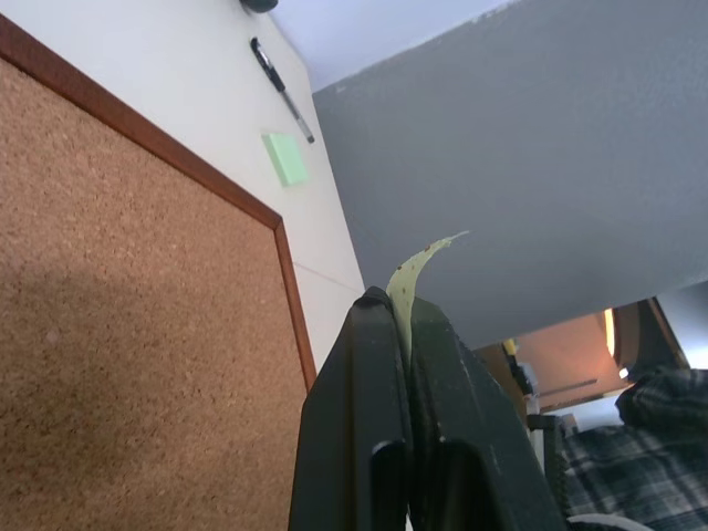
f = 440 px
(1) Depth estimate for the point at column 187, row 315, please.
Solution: About 19.6 centimetres.
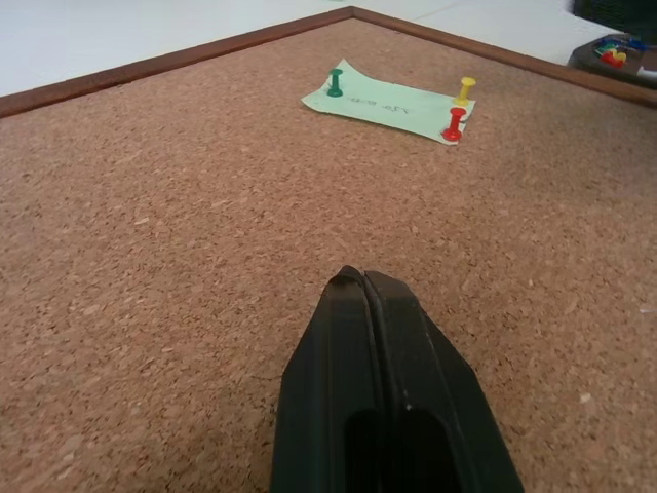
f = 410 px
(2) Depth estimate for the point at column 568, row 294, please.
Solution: About 11.7 centimetres.
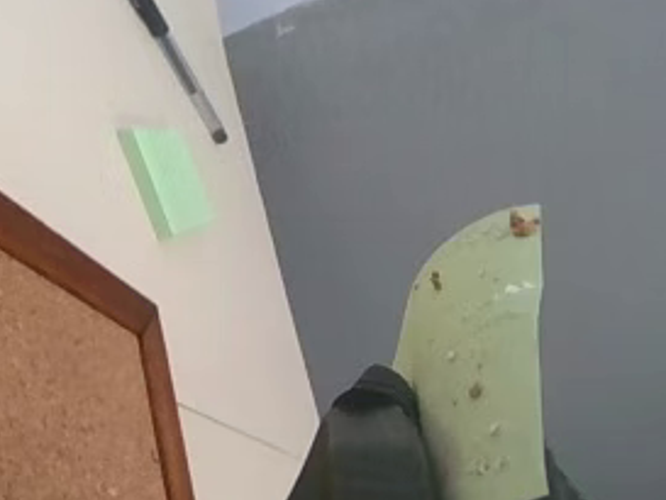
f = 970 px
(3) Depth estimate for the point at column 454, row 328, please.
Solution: About 8.8 centimetres.
